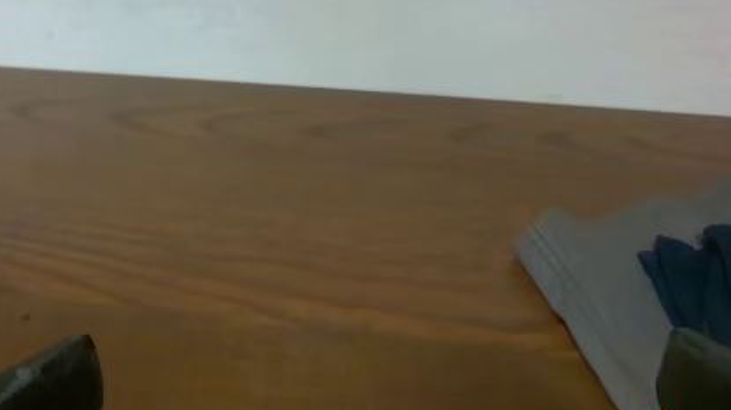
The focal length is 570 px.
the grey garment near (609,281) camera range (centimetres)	35.7
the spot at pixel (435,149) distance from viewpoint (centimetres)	50.0
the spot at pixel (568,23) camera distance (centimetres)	52.7
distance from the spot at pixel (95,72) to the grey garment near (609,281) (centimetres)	57.7
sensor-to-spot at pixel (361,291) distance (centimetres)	35.2
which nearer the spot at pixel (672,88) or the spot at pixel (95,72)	spot at pixel (672,88)
